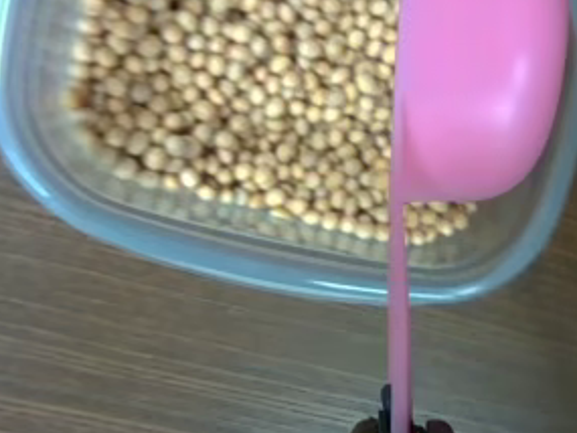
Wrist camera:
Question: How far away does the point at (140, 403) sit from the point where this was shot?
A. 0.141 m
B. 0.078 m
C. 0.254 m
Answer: C.

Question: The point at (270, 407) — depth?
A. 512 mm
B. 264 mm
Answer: B.

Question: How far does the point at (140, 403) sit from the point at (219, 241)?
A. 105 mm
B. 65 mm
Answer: A.

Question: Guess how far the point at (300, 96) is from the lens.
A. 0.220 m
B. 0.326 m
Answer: A.

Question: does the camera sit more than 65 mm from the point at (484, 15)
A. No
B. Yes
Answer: B.

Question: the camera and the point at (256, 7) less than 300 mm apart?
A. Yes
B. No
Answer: A.

